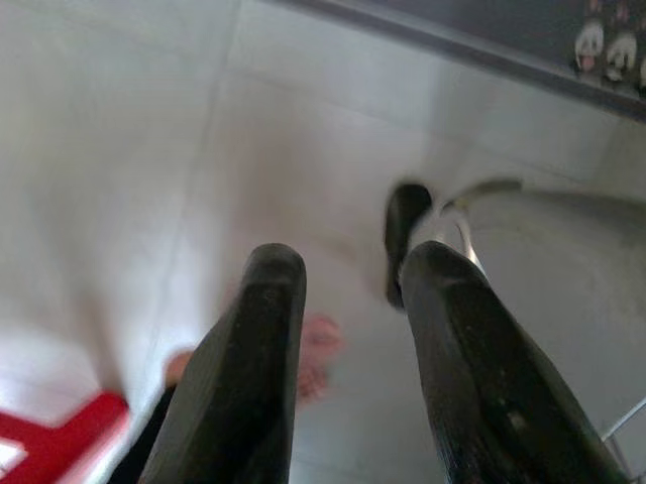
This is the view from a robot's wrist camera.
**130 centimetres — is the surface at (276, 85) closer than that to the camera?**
yes

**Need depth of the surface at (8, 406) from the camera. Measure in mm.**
approximately 675 millimetres

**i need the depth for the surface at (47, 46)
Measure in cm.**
approximately 56.8 centimetres

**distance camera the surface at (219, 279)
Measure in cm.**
approximately 63.3 centimetres

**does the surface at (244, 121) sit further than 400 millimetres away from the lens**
yes

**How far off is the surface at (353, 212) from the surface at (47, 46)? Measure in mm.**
approximately 488 millimetres

